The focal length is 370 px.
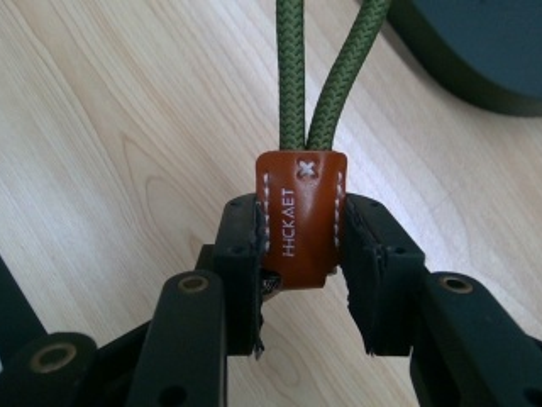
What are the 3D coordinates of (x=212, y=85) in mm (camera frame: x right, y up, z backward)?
(-34, 69, -216)

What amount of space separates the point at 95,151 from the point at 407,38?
0.192 metres

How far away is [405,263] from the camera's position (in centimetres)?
7.3

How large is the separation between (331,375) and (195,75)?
0.189 meters

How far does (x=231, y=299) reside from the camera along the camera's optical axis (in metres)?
0.076

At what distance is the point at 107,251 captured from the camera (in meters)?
0.214

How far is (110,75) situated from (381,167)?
0.169 metres

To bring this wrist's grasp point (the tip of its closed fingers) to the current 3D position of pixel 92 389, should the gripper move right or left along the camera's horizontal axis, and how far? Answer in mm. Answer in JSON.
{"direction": "left", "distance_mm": 35}

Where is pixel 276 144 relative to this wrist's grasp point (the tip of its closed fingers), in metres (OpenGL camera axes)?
(-0.005, 0.040, -0.101)

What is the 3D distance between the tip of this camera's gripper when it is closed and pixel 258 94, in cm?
12.5

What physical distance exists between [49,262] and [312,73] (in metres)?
0.189

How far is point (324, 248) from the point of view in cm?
9.9

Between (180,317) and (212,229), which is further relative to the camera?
(212,229)

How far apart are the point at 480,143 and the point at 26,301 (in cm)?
27.8

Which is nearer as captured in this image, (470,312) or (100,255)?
(470,312)

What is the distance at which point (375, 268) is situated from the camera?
7.6 centimetres

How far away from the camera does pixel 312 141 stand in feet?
0.324

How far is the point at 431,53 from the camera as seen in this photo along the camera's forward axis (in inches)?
7.84

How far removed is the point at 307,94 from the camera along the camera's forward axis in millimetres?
214

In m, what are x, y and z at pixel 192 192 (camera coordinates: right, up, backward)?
(-0.046, 0.006, -0.213)

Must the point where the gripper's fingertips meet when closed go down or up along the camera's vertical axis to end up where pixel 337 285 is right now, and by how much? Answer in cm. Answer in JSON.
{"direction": "down", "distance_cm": 4.0}

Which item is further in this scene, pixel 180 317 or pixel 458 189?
pixel 458 189

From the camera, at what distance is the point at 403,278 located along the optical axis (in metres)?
0.074

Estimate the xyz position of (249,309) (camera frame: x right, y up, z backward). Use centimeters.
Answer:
(-0.4, -2.2, -7.7)
